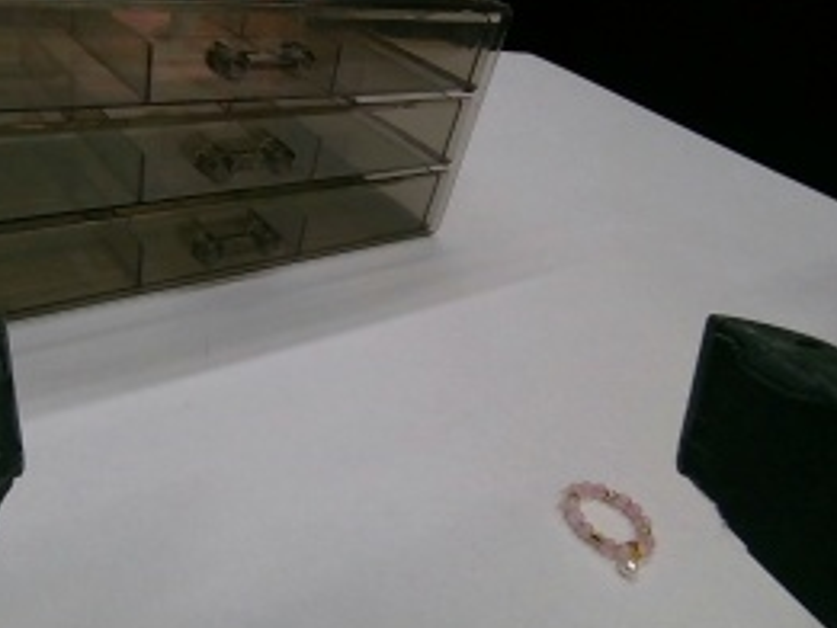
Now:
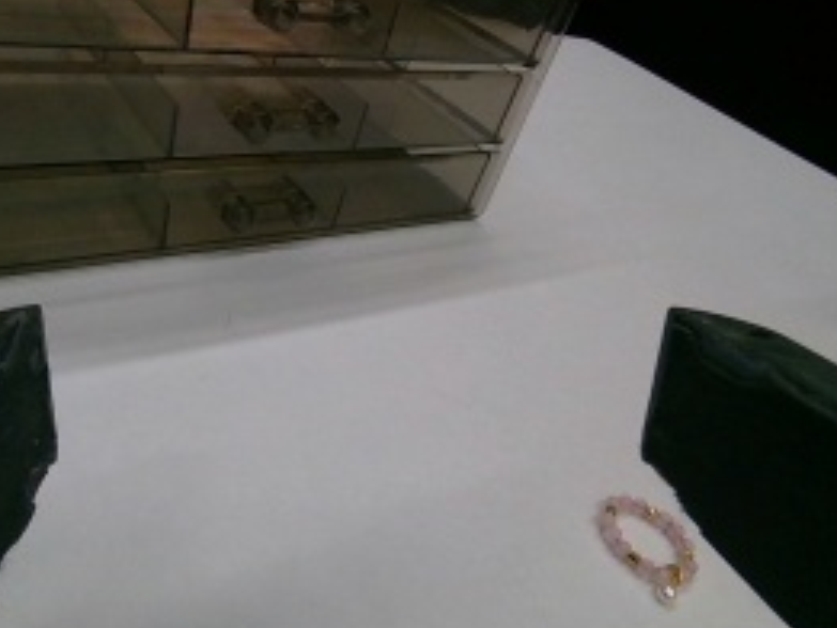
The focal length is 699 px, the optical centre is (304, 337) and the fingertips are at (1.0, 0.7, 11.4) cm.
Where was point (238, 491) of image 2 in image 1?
[221, 512]
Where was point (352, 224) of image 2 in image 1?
[316, 249]
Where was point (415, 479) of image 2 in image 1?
[391, 484]
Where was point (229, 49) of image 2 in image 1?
[188, 99]
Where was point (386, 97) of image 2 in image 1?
[340, 129]
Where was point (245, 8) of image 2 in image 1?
[200, 60]
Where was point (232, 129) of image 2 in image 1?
[196, 172]
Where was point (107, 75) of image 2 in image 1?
[77, 131]
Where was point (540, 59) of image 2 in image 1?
[477, 84]
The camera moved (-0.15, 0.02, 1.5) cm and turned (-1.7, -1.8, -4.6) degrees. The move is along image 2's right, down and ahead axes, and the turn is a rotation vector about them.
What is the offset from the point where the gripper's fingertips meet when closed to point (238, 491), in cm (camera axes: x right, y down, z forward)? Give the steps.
In image 1: (221, 512)
Lens distortion: small
Corrected for the turn = (221, 512) rotated by (1.7, 1.8, 4.6) degrees = (231, 483)
Parallax in y = 483 - 491 = -8 px, too small to triangulate
Estimated depth: about 17.5 cm
Right of the camera = (x - centre x) * depth / focal length = (238 - 304) * 17.5 / 699 = -1.7 cm
Down from the camera = (y - centre y) * depth / focal length = (491 - 337) * 17.5 / 699 = 3.9 cm
Offset = (right, down, depth) - fingertips = (-1.7, 3.9, 17.5) - (1.0, 0.7, 11.4) = (-2.7, 3.2, 6.1) cm
Would closing now pinch that exact spot? no
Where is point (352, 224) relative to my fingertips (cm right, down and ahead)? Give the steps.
In image 1: (316, 249)
Lens distortion: small
Corrected for the turn = (316, 249) rotated by (1.7, 1.8, 4.6) degrees = (346, 230)
Parallax in x = 346 - 352 = -6 px, too small to triangulate
Estimated depth: about 27.7 cm
Right of the camera = (x - centre x) * depth / focal length = (352 - 304) * 27.7 / 699 = 1.9 cm
Down from the camera = (y - centre y) * depth / focal length = (224 - 337) * 27.7 / 699 = -4.5 cm
Offset = (right, down, depth) - fingertips = (1.9, -4.5, 27.7) - (1.0, 0.7, 11.4) = (0.9, -5.2, 16.3) cm
Would closing now pinch that exact spot? no
